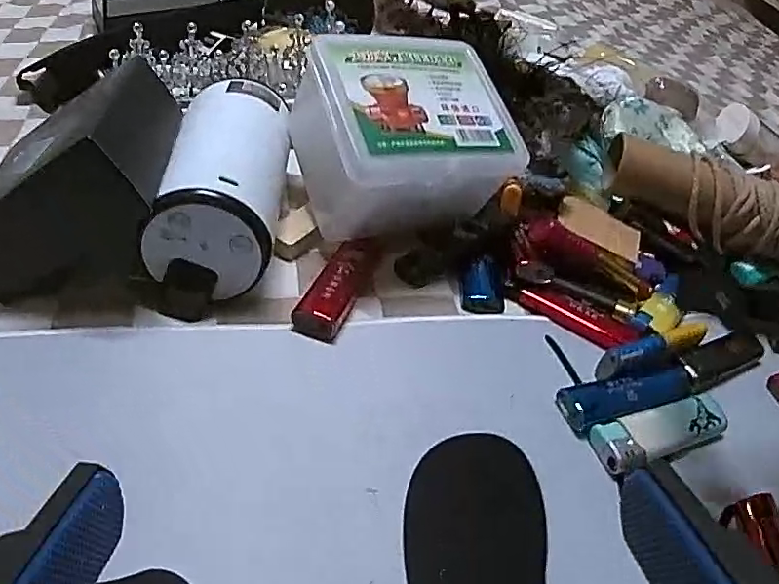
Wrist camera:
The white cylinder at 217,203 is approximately 0.054 m in width.
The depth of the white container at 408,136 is 0.268 m.
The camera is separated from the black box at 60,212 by 0.226 m.
